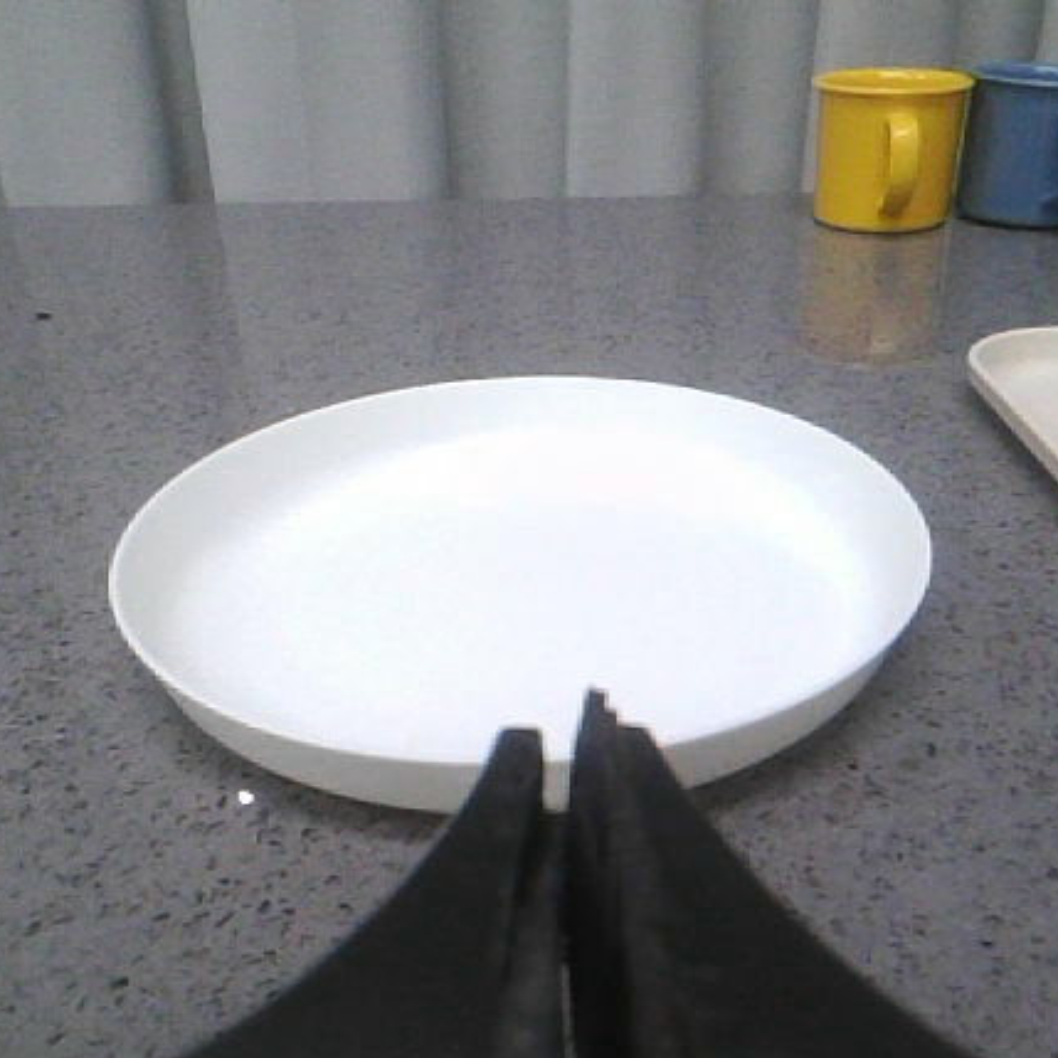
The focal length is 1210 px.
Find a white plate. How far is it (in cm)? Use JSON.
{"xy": [393, 578], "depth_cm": 29.9}
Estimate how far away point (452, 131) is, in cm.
68.6
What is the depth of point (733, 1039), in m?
0.07
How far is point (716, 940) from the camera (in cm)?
7.9
